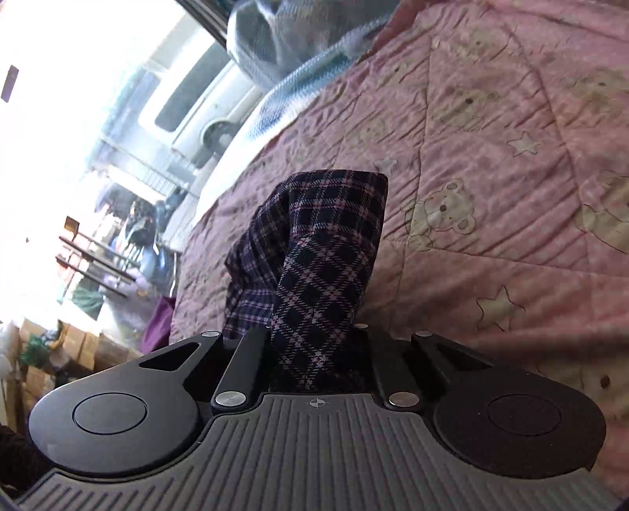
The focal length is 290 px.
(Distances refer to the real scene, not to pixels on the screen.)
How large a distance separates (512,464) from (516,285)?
124 millimetres

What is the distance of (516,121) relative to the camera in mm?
173

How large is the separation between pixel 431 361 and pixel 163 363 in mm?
76

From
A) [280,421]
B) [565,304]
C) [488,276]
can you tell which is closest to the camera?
[280,421]

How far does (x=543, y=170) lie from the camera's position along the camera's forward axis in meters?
0.145

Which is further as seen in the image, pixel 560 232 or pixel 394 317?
pixel 394 317

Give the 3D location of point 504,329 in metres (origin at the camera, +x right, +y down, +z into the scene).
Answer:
(0.098, 0.032, 0.130)

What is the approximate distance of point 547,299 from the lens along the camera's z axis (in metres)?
0.118

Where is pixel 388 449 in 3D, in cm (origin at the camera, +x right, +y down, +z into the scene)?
(1.3, 3.4, 4.6)

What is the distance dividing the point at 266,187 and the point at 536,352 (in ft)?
1.498

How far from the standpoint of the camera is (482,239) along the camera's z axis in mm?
164

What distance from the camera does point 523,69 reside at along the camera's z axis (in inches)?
6.72

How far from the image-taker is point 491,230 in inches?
6.31

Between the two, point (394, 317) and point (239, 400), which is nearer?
point (239, 400)

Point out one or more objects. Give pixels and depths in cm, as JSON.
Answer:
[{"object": "quilt", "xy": [491, 117], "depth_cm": 19.4}]

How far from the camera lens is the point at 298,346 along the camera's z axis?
3.60 inches

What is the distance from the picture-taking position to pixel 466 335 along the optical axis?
145 millimetres

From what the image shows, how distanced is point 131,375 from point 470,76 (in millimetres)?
356
